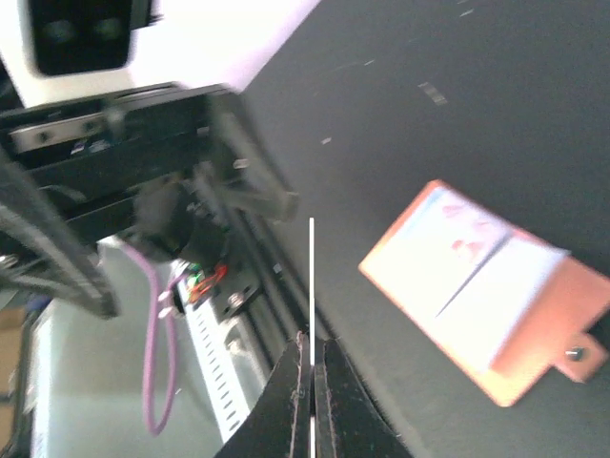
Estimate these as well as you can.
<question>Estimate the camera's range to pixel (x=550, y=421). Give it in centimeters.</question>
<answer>Somewhere near 22.8 cm.</answer>
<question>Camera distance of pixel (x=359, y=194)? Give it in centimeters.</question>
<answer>The camera is 38.9 cm from pixel (x=359, y=194).</answer>
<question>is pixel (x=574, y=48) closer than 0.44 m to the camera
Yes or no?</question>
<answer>Yes.</answer>
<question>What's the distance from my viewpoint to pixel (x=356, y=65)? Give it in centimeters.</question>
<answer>Maybe 47.2 cm.</answer>
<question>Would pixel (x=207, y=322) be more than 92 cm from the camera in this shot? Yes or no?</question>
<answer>No.</answer>
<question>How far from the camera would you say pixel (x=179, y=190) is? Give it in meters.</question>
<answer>Roughly 0.392 m from the viewpoint.</answer>
